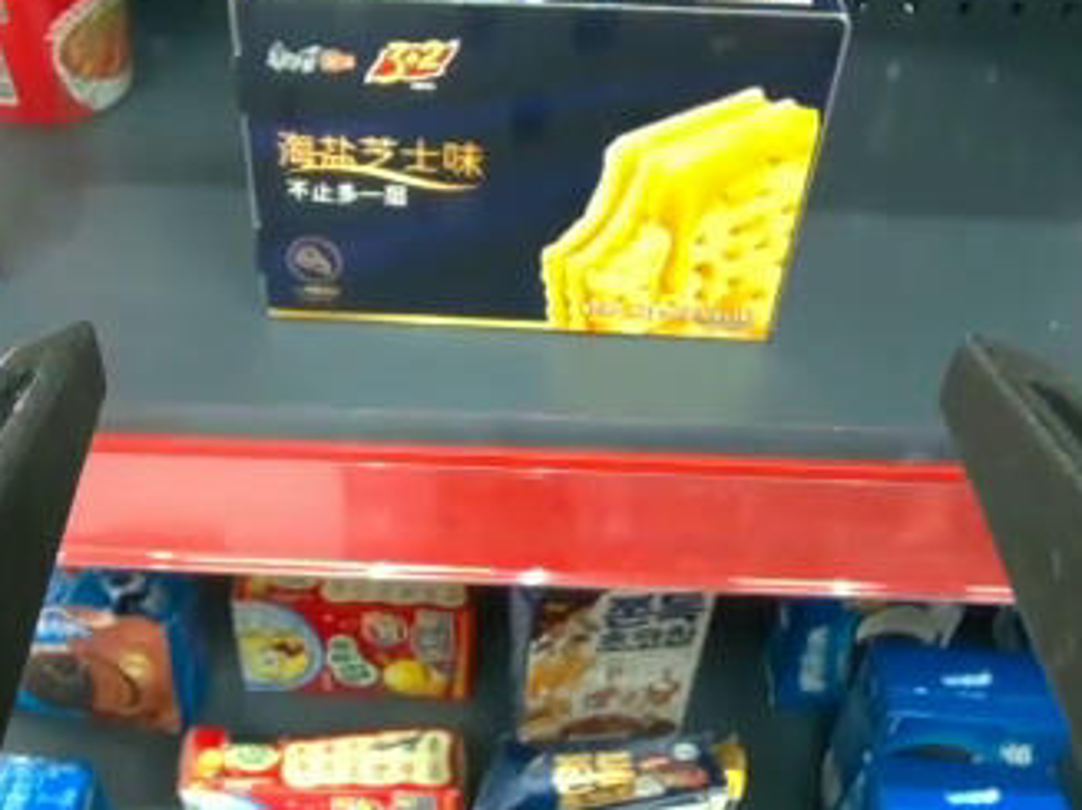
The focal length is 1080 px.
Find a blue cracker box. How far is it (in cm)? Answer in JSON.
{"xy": [537, 120], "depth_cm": 27.1}
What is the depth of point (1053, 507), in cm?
10.6
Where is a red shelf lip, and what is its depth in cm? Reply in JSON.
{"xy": [243, 507], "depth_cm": 28.2}
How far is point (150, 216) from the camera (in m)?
0.36
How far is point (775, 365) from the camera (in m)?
0.30
